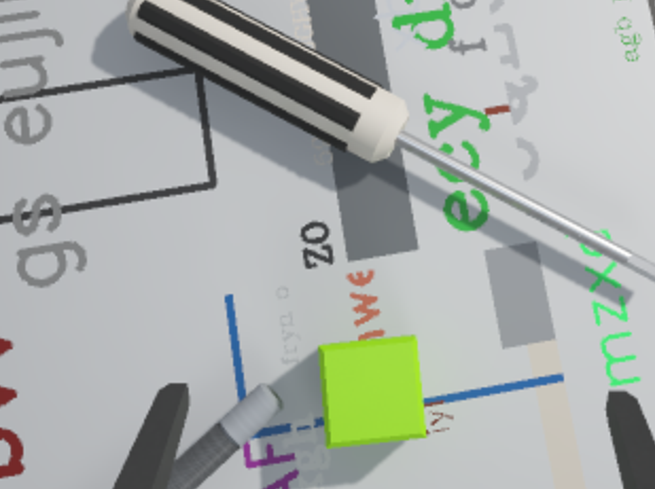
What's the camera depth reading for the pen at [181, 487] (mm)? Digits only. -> 227
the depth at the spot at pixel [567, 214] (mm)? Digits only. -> 235
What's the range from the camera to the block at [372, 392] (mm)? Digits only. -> 211
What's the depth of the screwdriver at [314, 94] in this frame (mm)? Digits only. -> 222
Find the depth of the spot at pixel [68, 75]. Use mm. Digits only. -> 246
